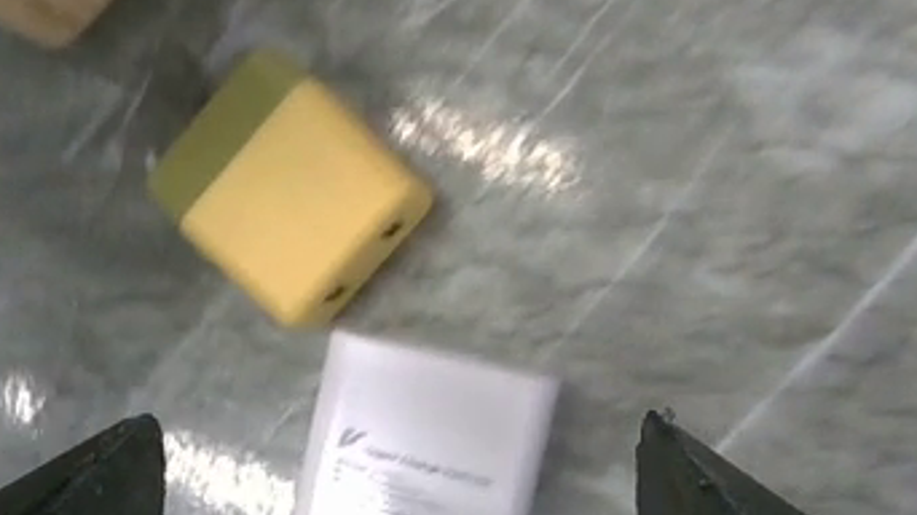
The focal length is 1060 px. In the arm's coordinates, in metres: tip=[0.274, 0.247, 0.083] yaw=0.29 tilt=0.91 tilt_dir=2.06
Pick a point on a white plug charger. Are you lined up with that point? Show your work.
White plug charger: at (416, 497)
Spot straight below the gripper: (474, 417)
Gap right in the image ≈ -0.011 m
Gap up in the image ≈ -0.016 m
Image right, in the arm's axes = (cos(yaw), sin(yaw)) = (cos(0.29), sin(0.29)) = (0.958, 0.286)
Image up, in the arm's axes = (-sin(yaw), cos(yaw)) = (-0.286, 0.958)
Move = gap right × image right + gap up × image up = -0.011 × (0.958, 0.286) + (-0.016) × (-0.286, 0.958) = (-0.006, -0.018) m
Goal = tip + move = (0.274, 0.247) + (-0.006, -0.018) = (0.268, 0.229) m
Distance to move = √((-0.006)² + (-0.018)²) = 0.019 m
Lined up (within 0.02 m)? 0.019 < 0.02, so yes
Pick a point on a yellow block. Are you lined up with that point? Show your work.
Yellow block: at (296, 194)
Spot straight below the gripper: (474, 417)
Gap right in the image ≈ -0.036 m
Gap up in the image ≈ 0.043 m
Image right, in the arm's axes = (cos(yaw), sin(yaw)) = (cos(0.29), sin(0.29)) = (0.958, 0.286)
Image up, in the arm's axes = (-sin(yaw), cos(yaw)) = (-0.286, 0.958)
Move = gap right × image right + gap up × image up = -0.036 × (0.958, 0.286) + 0.043 × (-0.286, 0.958) = (-0.047, 0.031) m
Goal = tip + move = (0.274, 0.247) + (-0.047, 0.031) = (0.227, 0.278) m
Distance to move = √((-0.047)² + 0.031²) = 0.056 m
Lined up (within 0.02 m)? 0.056 ≥ 0.02, so no
